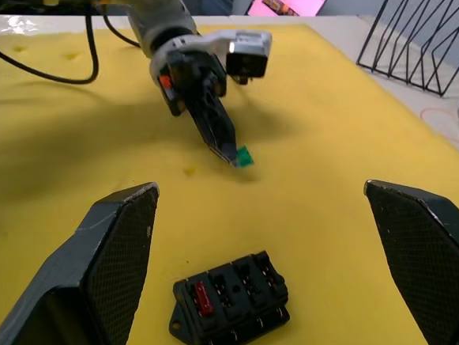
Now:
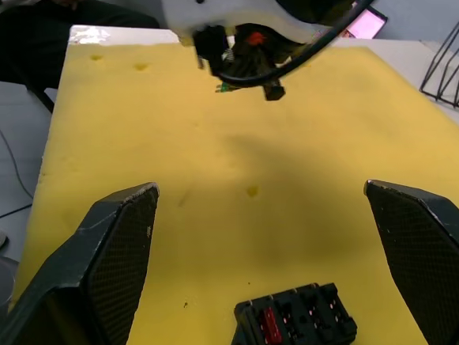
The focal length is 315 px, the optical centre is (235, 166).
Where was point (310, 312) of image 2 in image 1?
[244, 281]
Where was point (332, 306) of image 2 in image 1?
[265, 273]
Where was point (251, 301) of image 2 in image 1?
[187, 279]
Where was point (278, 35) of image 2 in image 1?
moved
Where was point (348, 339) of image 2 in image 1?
[281, 300]
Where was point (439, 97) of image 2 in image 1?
[374, 69]
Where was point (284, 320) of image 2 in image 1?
[218, 292]
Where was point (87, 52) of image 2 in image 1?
[9, 44]
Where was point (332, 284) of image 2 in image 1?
[264, 251]
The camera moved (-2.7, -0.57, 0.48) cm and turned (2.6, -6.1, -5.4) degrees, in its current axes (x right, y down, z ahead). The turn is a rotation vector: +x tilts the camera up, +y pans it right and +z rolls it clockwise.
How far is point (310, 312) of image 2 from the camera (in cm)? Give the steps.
In image 1: (244, 281)
Lens distortion: small
With the camera's turn undone = (244, 281) rotated by (-2.6, 6.1, 5.4) degrees = (266, 300)
Shift in x = 266 - 310 = -44 px
Pixels from centre = 266 - 235 = 31 px
Depth = (focal length * move right - pixels from centre * move ahead) / shift = (315 * (-2.7) - 31 * 0.48) / (-44) = (-850.5 - 14.88) / (-44) = -865.38 / (-44) = 19.7 cm
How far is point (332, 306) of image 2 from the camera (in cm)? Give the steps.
In image 1: (265, 273)
Lens distortion: small
With the camera's turn undone = (265, 273) rotated by (-2.6, 6.1, 5.4) degrees = (289, 295)
Shift in x = 289 - 332 = -43 px
Pixels from centre = 289 - 235 = 54 px
Depth = (focal length * move right - pixels from centre * move ahead) / shift = (315 * (-2.7) - 54 * 0.48) / (-43) = (-850.5 - 25.92) / (-43) = -876.42 / (-43) = 20.4 cm
